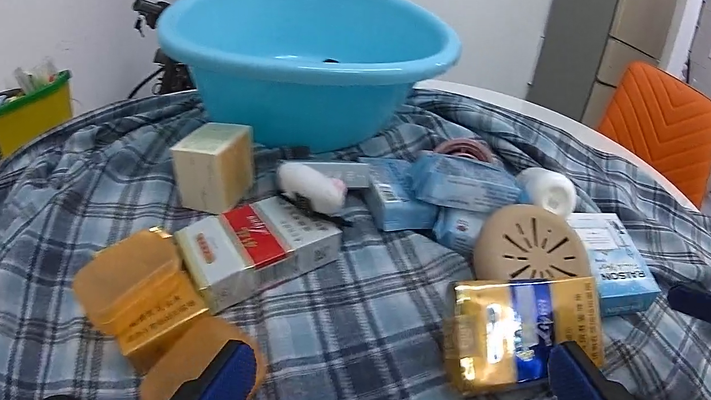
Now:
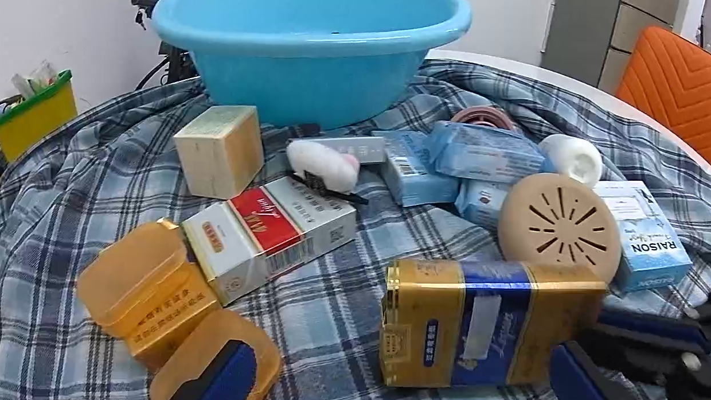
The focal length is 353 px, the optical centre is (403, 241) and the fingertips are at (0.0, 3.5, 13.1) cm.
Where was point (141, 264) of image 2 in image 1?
[135, 269]
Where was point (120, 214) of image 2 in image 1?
[113, 220]
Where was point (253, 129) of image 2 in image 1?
[246, 148]
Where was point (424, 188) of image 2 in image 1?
[405, 214]
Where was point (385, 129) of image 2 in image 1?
[371, 156]
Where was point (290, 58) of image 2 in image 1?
[285, 83]
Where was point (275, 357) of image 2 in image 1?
[260, 364]
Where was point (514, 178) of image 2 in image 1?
[491, 208]
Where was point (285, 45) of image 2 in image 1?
[279, 69]
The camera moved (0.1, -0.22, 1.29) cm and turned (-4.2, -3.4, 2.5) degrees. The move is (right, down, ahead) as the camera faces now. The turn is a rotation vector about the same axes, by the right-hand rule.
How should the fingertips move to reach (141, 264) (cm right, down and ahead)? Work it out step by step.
Match in image 1: (135, 269)
Lens distortion: too large to triangulate
Depth by eye ~ 13.1 cm
Right of the camera ~ -12.2 cm
Down from the camera ~ 1.1 cm
From the fingertips = (right, down, depth) - fingertips = (-12.2, 1.1, 13.1) - (0.0, 3.5, 13.1) = (-12.2, -2.4, 0.0) cm
Would the fingertips close on that exact spot? no
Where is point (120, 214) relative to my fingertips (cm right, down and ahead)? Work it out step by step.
Match in image 1: (113, 220)
Lens distortion: too large to triangulate
Depth by eye ~ 19.4 cm
Right of the camera ~ -20.4 cm
Down from the camera ~ -1.9 cm
From the fingertips = (right, down, depth) - fingertips = (-20.4, -1.9, 19.4) - (0.0, 3.5, 13.1) = (-20.4, -5.4, 6.3) cm
Would the fingertips close on that exact spot? no
